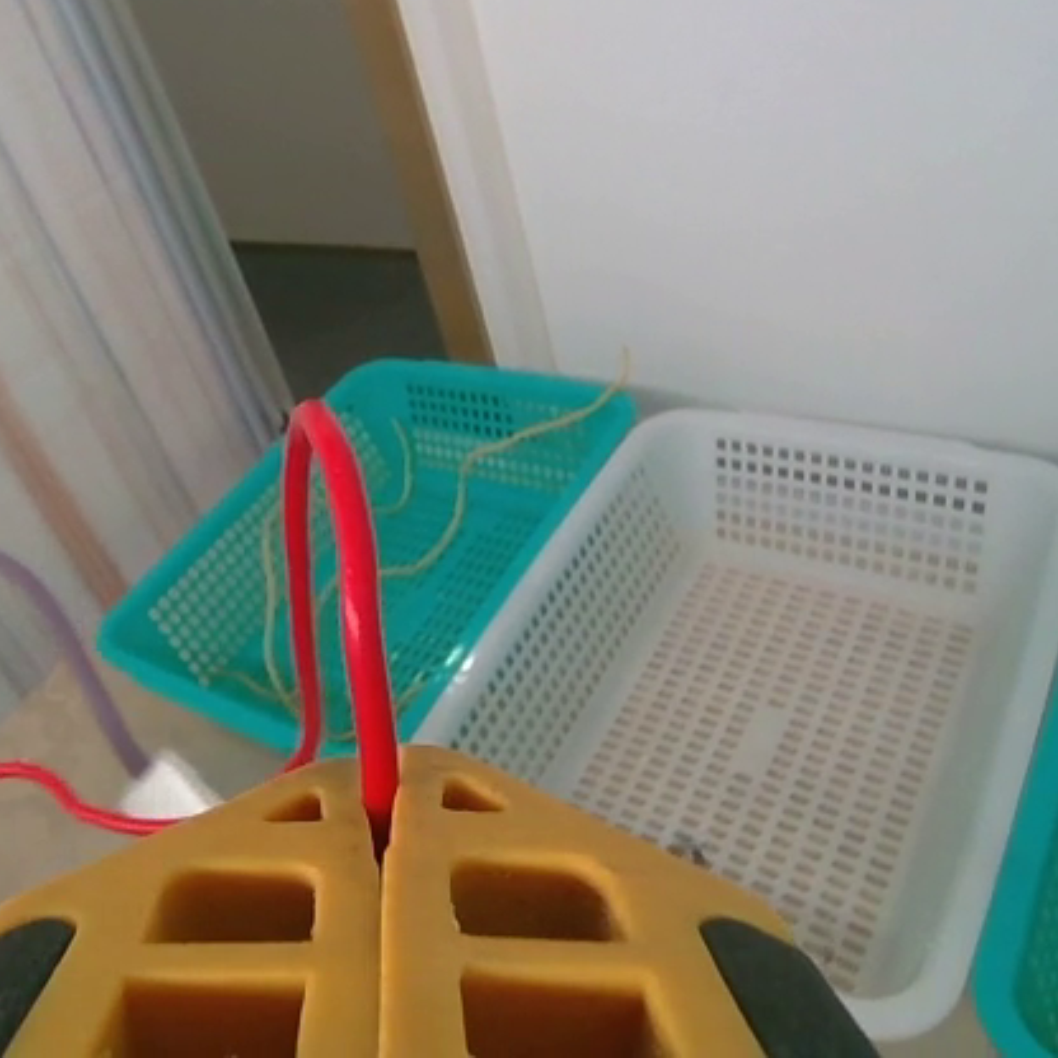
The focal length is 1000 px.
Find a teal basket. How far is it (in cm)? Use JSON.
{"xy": [186, 632], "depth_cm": 72.9}
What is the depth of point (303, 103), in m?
2.868
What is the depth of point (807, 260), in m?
0.690
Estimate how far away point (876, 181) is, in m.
0.626
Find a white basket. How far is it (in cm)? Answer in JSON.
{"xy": [774, 652], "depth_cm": 63.0}
